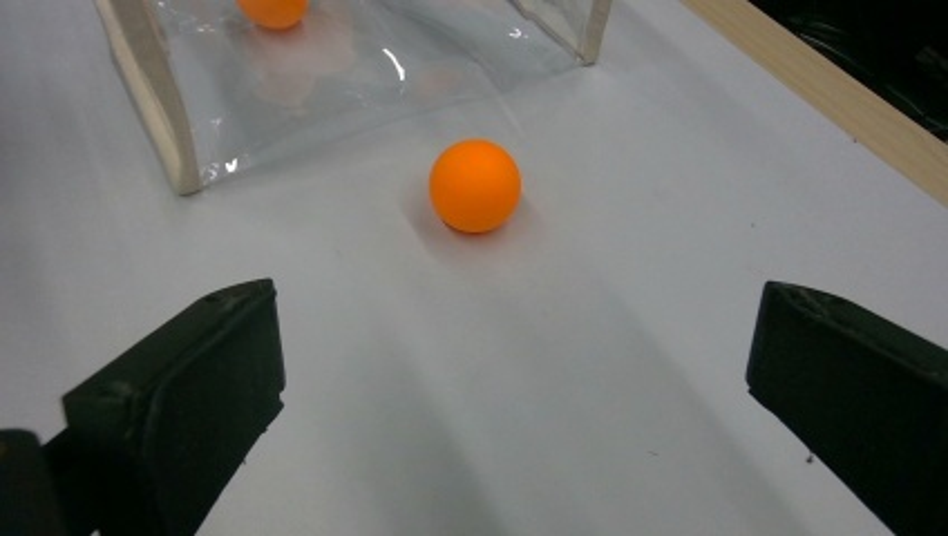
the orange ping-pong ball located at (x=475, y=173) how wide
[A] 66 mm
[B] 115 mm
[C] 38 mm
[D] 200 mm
C
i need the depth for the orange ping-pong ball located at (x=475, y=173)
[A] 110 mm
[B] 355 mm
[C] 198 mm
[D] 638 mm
C
